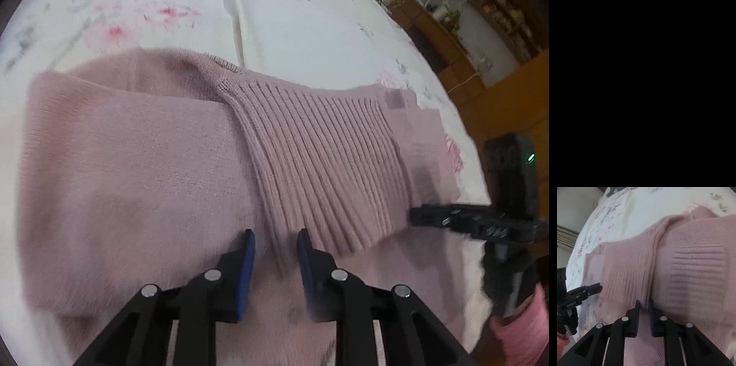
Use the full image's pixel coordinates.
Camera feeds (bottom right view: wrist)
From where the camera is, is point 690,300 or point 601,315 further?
point 601,315

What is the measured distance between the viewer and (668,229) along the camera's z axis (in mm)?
125

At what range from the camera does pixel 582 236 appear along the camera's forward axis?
541 mm

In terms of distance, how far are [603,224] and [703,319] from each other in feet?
1.723

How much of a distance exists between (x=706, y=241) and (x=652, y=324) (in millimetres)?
117

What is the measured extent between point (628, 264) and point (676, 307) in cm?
11.1

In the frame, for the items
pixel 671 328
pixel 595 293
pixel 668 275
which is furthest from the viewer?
pixel 595 293

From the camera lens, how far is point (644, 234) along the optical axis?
15.1 centimetres

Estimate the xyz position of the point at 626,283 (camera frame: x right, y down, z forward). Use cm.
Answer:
(-3.5, 1.3, 14.6)

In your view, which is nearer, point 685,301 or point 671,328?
point 671,328

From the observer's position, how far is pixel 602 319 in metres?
0.175

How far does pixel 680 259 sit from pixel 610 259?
0.166 meters

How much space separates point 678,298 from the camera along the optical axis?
9.2cm

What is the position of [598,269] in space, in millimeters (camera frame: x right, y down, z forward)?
(-152, -23, 236)

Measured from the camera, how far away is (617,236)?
0.233 metres

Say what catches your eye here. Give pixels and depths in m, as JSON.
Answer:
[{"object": "sweater", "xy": [698, 276], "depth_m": 0.083}]

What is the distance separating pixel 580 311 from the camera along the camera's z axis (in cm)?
25.4

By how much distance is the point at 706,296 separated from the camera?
74 mm
